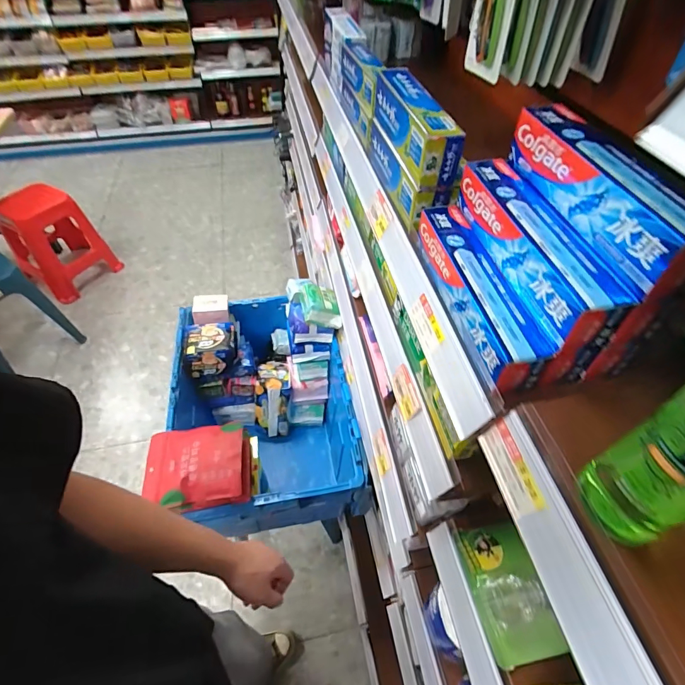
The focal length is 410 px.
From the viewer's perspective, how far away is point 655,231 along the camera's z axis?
25.4 cm

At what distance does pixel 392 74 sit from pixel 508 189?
0.255 meters

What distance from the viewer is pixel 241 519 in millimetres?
844

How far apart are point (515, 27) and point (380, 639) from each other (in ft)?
4.763

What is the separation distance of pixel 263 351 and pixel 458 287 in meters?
1.023

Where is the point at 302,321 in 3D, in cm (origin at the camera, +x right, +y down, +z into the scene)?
(-10.3, -5.4, 104.6)

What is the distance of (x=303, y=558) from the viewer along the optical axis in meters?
1.443

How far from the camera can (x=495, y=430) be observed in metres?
0.303

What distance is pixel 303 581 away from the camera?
140.5cm

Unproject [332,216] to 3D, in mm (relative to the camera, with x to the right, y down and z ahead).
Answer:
(-25, -323, 1041)

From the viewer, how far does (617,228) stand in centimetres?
28.0

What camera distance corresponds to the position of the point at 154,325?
7.176 ft

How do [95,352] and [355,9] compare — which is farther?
[95,352]

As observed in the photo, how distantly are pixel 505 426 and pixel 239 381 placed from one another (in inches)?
35.96

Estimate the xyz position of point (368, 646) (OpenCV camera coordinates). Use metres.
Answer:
(0.078, 0.912, 1.220)

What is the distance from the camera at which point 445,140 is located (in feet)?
1.320

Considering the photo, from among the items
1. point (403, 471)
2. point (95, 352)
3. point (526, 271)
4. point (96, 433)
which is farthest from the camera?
point (95, 352)

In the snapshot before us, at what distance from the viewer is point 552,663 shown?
38.9 centimetres

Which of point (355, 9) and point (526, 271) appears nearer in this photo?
point (526, 271)

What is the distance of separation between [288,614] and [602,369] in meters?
1.410

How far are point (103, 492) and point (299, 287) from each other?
74.8 centimetres

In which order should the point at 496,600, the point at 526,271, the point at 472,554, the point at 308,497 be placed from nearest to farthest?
the point at 526,271 → the point at 496,600 → the point at 472,554 → the point at 308,497
